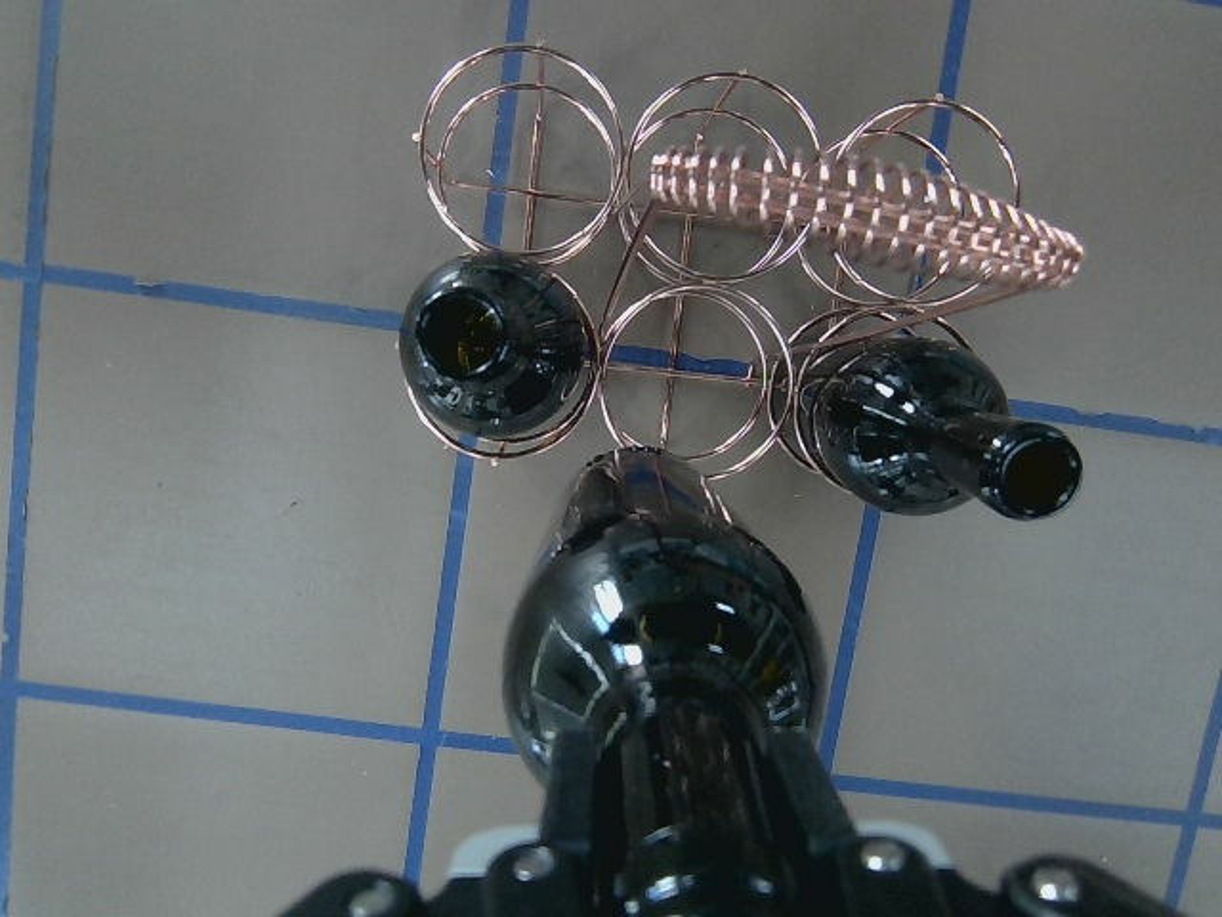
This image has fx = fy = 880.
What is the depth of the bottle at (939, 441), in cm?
33.3
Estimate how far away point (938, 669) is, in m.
0.529
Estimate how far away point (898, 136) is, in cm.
48.3
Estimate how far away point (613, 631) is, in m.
0.176
